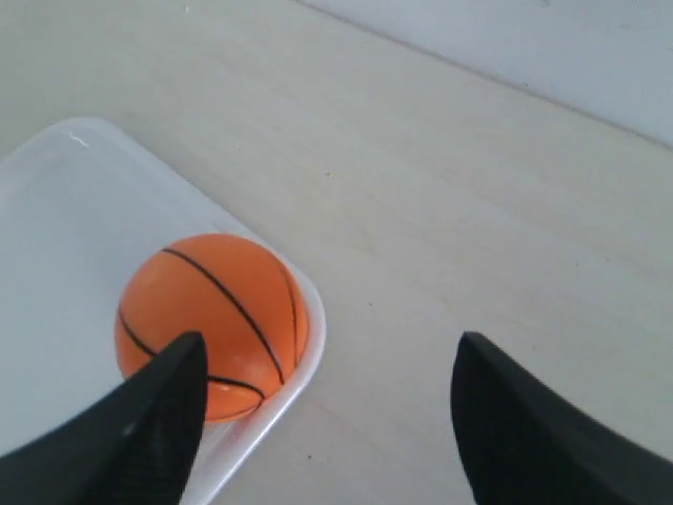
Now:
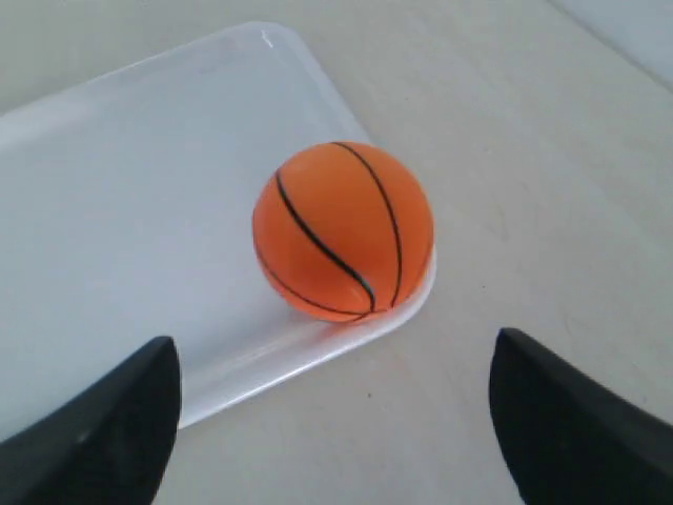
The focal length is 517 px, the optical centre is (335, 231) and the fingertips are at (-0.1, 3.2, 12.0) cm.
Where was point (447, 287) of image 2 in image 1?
[340, 317]
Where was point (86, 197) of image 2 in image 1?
out of view
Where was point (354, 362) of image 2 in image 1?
[285, 431]
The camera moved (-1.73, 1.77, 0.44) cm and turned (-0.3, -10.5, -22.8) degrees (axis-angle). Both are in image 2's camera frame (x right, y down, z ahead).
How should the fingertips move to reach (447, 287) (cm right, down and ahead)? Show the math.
Same point in image 1: (340, 317)
Lens distortion: small
Without the rotation = (340, 317) rotated by (0.3, 10.5, 22.8) degrees = (399, 329)
Parallax in x = 399 - 447 = -48 px
Pixels from centre = 399 - 335 = 64 px
Depth = (focal length * move right - pixels from centre * move ahead) / parallax = (517 * (-1.73) - 64 * 0.44) / (-48) = (-894.41 - 28.16) / (-48) = -922.57 / (-48) = 19.2 cm
Right of the camera = (x - centre x) * depth / focal length = (447 - 335) * 19.2 / 517 = 4.2 cm
Down from the camera = (y - centre y) * depth / focal length = (287 - 231) * 19.2 / 517 = 2.1 cm
Offset = (right, down, depth) - fingertips = (4.2, 2.1, 19.2) - (-0.1, 3.2, 12.0) = (4.3, -1.1, 7.2) cm
Would closing now pinch that exact spot? no
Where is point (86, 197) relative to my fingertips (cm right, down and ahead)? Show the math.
Same point in image 1: out of view, so can't triangulate
Depth ≈ 23.6 cm
Right of the camera ≈ -11.2 cm
Down from the camera ≈ -1.5 cm
Offset = (right, down, depth) - fingertips = (-11.2, -1.5, 23.6) - (-0.1, 3.2, 12.0) = (-11.1, -4.7, 11.6) cm
Would closing now pinch that exact spot? no
